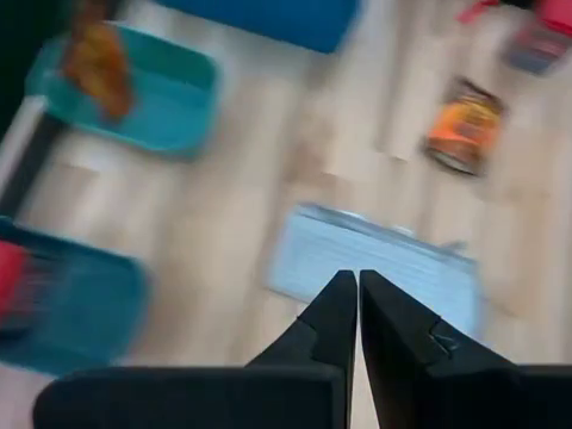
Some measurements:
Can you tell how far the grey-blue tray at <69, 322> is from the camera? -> About 0.372 m
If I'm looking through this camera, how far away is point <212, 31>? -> About 0.465 m
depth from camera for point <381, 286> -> About 0.091 m
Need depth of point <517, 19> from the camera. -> About 0.513 m
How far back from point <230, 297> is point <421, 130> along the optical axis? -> About 0.064 m
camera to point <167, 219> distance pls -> About 0.406 m
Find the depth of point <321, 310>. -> About 0.078 m
